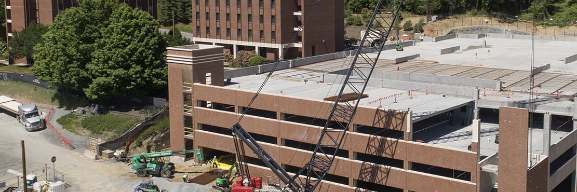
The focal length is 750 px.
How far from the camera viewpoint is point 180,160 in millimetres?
69968

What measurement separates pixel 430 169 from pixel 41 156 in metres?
39.8

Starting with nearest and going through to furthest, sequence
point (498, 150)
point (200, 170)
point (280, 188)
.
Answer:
point (498, 150)
point (280, 188)
point (200, 170)

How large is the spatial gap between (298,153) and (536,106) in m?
19.1

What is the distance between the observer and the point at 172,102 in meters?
70.6

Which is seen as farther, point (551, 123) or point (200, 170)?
point (200, 170)

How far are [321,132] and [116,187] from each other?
18.9 meters

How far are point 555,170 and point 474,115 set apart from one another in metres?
9.58

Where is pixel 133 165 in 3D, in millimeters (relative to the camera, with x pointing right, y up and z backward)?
(-13492, -6091, -67302)

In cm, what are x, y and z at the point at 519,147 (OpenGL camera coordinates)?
(1445, -323, -4589)

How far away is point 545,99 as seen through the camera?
58.9 metres

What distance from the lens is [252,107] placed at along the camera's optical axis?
63305 millimetres

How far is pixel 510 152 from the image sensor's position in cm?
4640

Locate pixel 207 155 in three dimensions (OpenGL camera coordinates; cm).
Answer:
(-731, -541, -6918)

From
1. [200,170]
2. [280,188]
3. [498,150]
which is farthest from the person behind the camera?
[200,170]

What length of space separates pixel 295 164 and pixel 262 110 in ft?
21.8

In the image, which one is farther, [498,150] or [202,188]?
[202,188]

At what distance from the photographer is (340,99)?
5872 centimetres

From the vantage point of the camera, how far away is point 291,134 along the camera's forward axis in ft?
198

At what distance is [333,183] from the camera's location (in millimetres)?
57088

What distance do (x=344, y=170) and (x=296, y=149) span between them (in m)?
5.25

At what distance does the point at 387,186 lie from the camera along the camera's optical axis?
2130 inches
